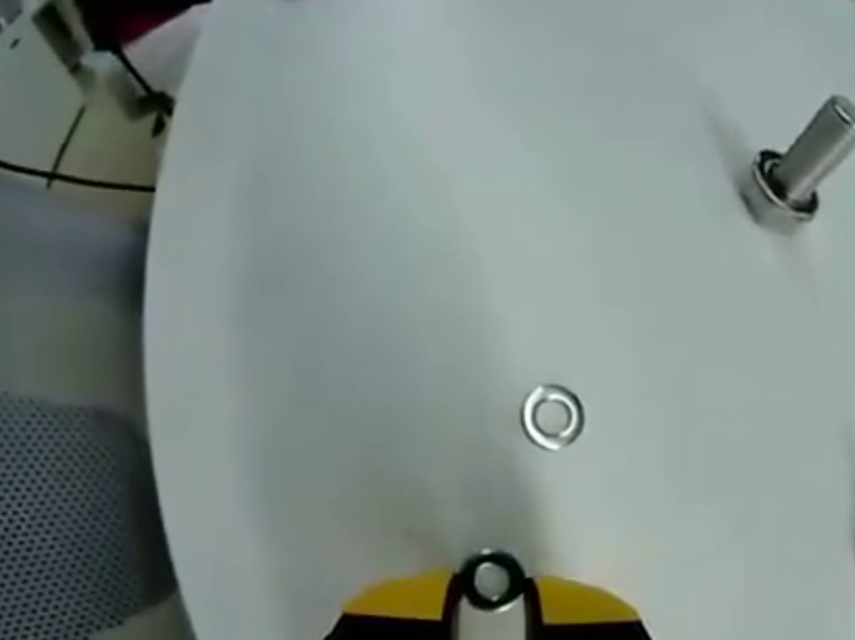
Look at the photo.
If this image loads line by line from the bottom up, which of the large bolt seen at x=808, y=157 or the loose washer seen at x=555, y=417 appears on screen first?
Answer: The loose washer.
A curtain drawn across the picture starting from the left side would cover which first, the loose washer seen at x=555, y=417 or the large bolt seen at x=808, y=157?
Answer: The loose washer.
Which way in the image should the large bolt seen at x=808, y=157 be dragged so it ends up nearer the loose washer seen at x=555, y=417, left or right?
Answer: Left.
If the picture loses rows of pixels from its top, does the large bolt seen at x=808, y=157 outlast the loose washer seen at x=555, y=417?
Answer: No.
